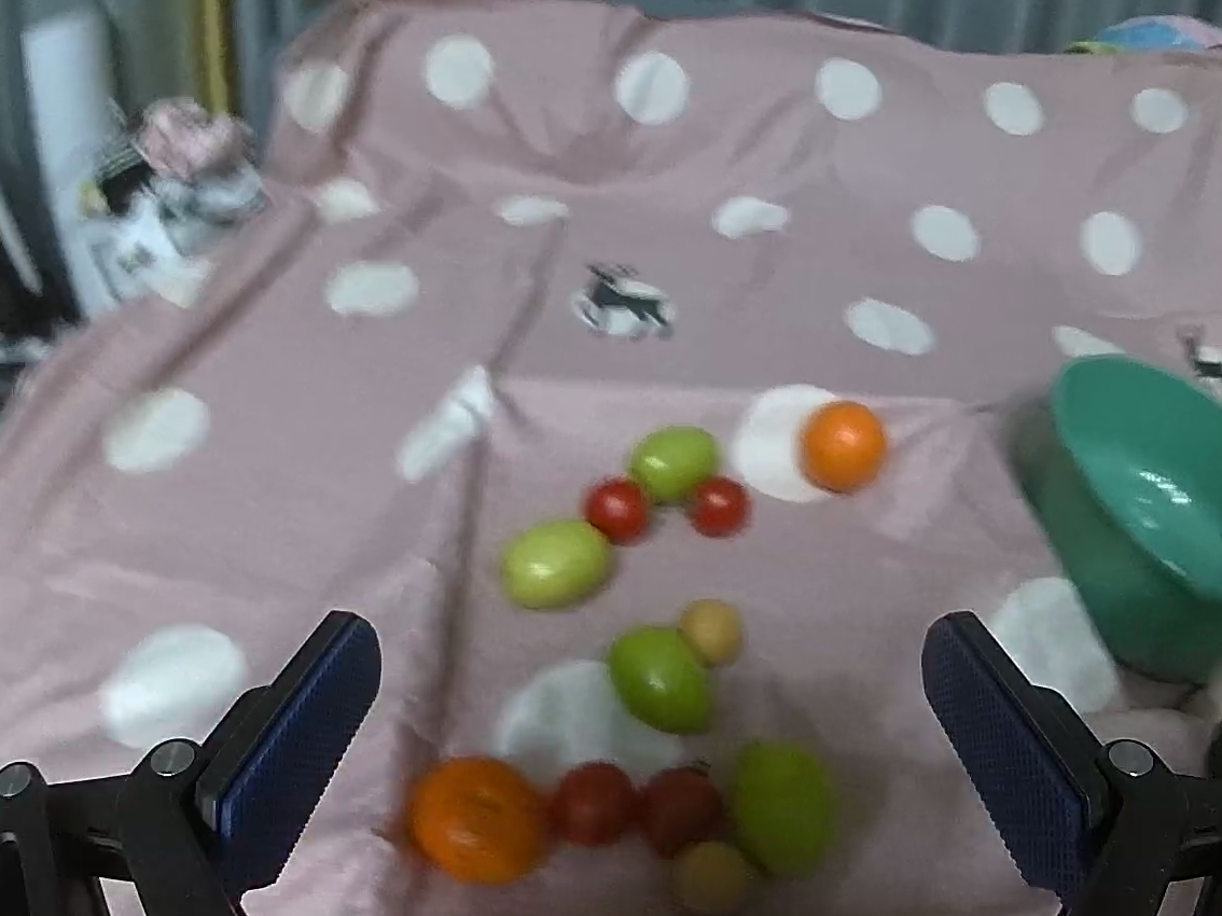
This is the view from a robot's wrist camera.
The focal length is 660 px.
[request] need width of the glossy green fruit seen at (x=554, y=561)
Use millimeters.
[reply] The glossy green fruit seen at (x=554, y=561) has a width of 45 millimeters.
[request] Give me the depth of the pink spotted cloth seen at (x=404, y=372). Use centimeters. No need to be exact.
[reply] The z-distance from the camera to the pink spotted cloth seen at (x=404, y=372) is 39 centimeters.
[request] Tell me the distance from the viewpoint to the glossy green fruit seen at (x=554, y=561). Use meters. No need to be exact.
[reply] The range from the camera to the glossy green fruit seen at (x=554, y=561) is 0.26 meters.
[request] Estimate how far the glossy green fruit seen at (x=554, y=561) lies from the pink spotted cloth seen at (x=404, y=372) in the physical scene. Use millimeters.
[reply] The estimated distance from the glossy green fruit seen at (x=554, y=561) to the pink spotted cloth seen at (x=404, y=372) is 189 millimeters.
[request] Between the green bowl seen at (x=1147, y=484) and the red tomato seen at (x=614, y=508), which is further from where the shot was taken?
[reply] When the red tomato seen at (x=614, y=508) and the green bowl seen at (x=1147, y=484) are compared by camera distance, the farther is the green bowl.
